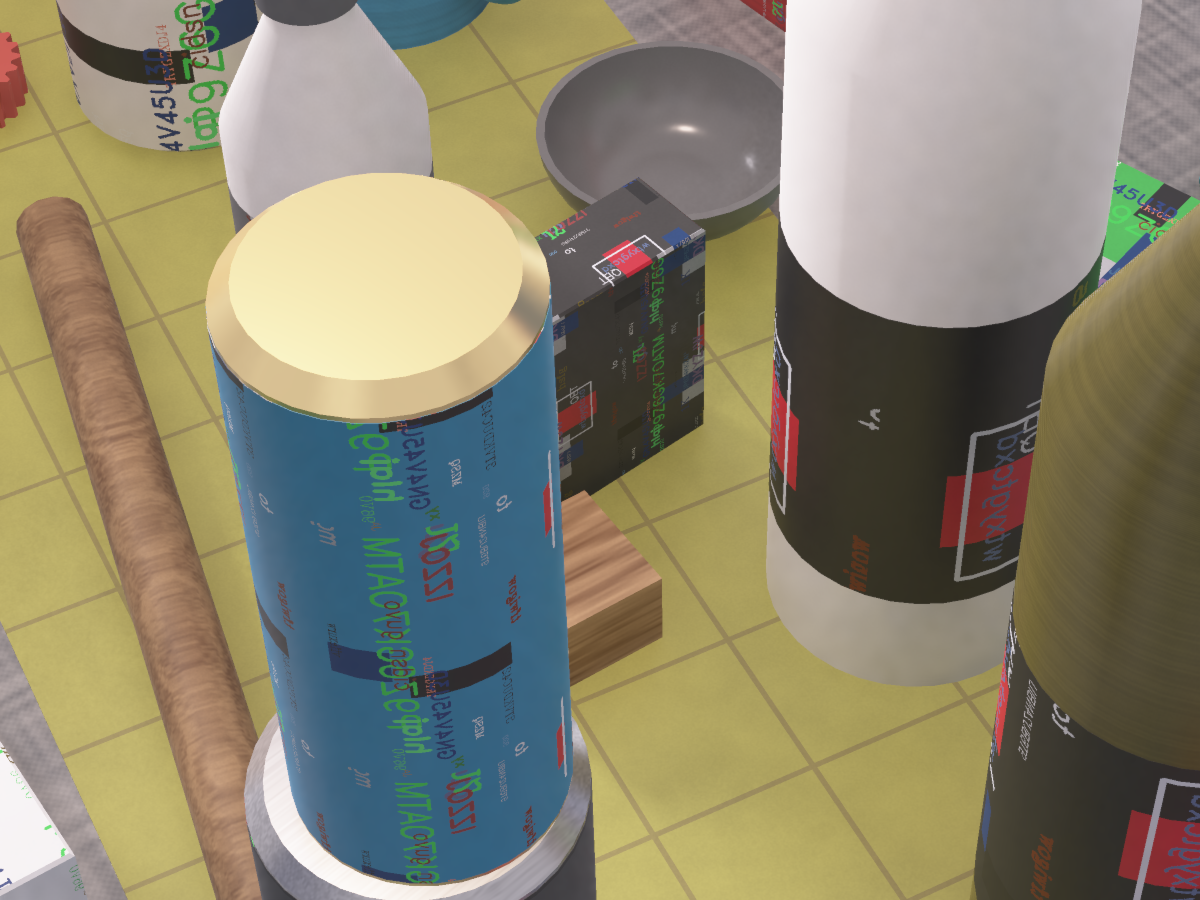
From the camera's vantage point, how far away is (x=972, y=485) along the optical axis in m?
0.78

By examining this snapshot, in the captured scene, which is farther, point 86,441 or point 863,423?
point 86,441

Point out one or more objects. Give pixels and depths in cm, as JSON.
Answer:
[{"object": "can", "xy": [402, 517], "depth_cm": 43.0}]

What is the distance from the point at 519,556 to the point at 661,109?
1.866ft

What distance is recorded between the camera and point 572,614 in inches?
32.56

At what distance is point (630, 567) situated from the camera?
0.84m

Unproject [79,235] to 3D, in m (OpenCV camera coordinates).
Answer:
(-0.176, -0.073, 0.946)

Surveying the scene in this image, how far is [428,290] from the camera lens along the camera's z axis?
0.42m

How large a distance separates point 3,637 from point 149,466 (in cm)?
6.9

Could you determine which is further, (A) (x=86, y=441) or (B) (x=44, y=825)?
(A) (x=86, y=441)

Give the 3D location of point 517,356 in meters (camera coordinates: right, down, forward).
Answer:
(-0.012, -0.014, 0.420)

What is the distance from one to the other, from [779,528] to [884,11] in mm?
209

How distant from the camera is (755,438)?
0.91 meters

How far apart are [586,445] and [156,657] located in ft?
0.49

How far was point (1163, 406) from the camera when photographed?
573 mm

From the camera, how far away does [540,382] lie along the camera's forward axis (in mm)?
432

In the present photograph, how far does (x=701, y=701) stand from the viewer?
840 mm

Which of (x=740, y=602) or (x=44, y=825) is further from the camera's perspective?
(x=740, y=602)
